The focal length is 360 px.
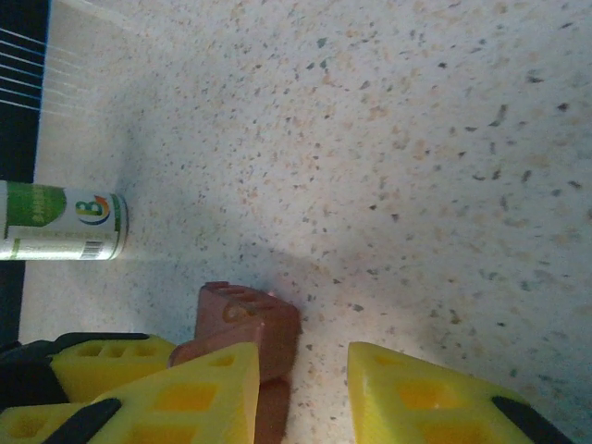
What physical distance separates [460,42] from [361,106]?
0.034 meters

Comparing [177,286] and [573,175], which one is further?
[177,286]

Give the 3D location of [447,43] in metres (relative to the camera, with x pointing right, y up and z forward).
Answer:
(0.041, 0.050, 0.099)

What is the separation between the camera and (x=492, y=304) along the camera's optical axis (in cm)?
8.7

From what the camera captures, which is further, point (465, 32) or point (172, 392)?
point (465, 32)

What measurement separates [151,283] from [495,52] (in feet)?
0.702

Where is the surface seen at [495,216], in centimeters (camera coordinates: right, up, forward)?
(4.8, 0.2, 8.8)

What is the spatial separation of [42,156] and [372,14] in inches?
22.90

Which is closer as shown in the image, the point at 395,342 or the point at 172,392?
the point at 172,392

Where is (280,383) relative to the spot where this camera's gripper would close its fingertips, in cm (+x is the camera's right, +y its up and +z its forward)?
(-0.7, -2.3, 3.9)

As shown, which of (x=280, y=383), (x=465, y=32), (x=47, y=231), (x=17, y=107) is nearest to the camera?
(x=465, y=32)

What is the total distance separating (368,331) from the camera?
0.112 m

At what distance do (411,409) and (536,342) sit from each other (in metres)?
0.040

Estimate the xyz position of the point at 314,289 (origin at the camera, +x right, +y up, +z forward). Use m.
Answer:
(0.006, -0.023, 0.129)

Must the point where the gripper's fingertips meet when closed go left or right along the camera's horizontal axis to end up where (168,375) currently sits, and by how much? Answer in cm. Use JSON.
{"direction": "left", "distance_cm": 2.7}

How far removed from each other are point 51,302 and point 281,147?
16.77 inches

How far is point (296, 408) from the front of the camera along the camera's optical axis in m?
0.132

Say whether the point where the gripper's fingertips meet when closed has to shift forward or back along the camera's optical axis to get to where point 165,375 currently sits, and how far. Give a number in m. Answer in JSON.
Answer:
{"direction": "back", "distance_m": 0.021}

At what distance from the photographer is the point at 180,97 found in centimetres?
21.4

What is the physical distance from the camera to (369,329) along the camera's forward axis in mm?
112

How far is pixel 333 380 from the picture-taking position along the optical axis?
0.121m

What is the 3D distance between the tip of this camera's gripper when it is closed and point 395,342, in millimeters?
30

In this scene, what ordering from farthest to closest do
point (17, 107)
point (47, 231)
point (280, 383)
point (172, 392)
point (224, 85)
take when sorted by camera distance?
point (17, 107) → point (47, 231) → point (224, 85) → point (280, 383) → point (172, 392)

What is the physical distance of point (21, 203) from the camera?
8.67 inches

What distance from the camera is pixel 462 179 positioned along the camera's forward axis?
94 mm

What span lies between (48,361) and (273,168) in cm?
12.0

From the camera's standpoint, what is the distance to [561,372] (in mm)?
77
